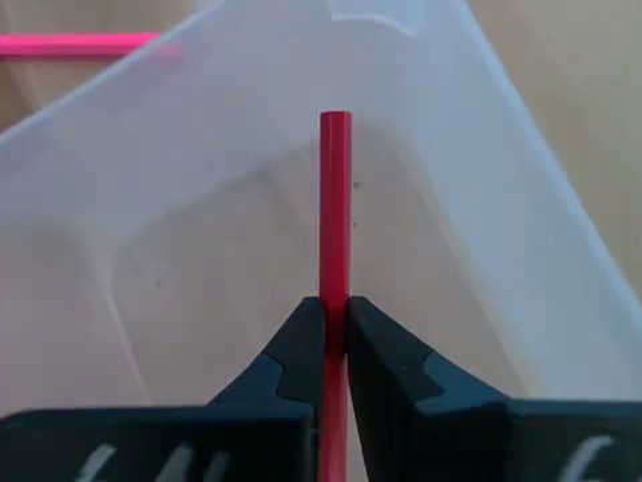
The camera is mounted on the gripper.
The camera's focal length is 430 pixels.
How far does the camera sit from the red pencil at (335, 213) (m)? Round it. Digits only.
0.10
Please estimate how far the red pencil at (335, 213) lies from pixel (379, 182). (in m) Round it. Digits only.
0.04
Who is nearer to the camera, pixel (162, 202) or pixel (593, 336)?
pixel (593, 336)
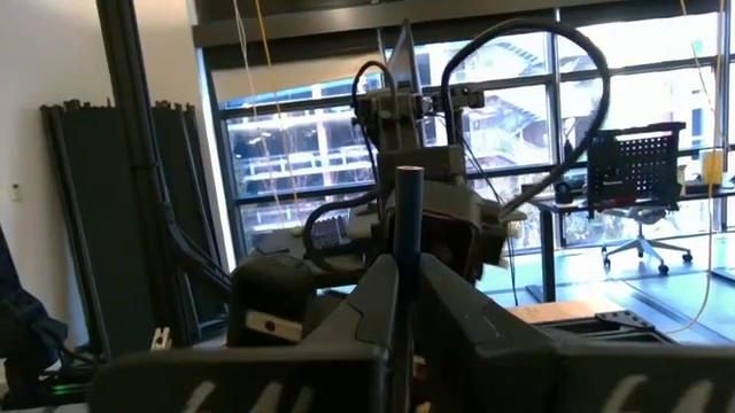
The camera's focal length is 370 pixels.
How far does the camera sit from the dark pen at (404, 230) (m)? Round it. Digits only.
0.10
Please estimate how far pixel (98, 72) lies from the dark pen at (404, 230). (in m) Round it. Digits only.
3.10
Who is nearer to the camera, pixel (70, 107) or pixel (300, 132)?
pixel (70, 107)
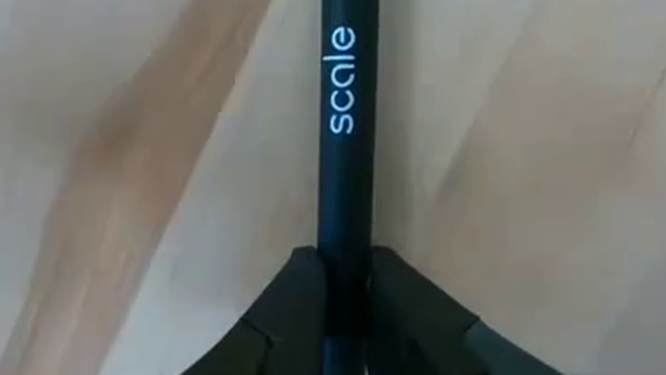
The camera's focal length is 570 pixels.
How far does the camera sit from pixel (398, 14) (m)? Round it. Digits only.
0.10
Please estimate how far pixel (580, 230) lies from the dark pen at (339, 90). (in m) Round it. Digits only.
0.05
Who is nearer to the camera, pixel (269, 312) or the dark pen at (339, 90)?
pixel (269, 312)
